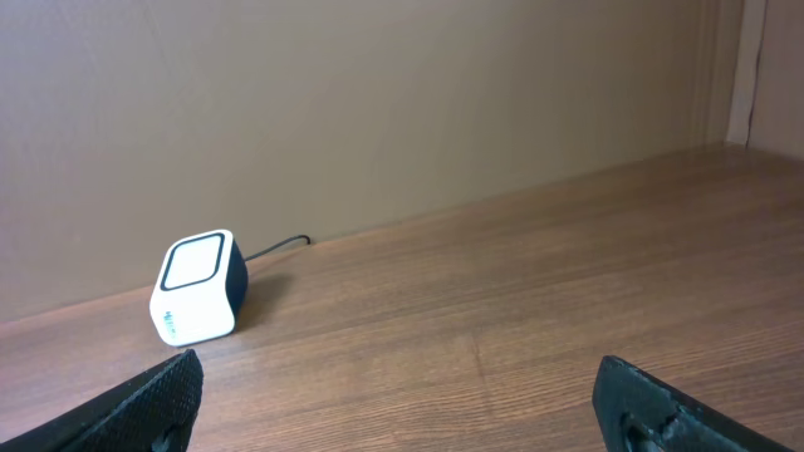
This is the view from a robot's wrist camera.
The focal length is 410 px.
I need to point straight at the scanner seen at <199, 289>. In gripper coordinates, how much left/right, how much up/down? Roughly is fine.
Move the gripper 224 mm to the left and 182 mm down.
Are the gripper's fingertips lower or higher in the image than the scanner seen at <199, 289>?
The gripper's fingertips are lower in the image.
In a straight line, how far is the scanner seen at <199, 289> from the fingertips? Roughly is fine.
My estimate: 422 mm.
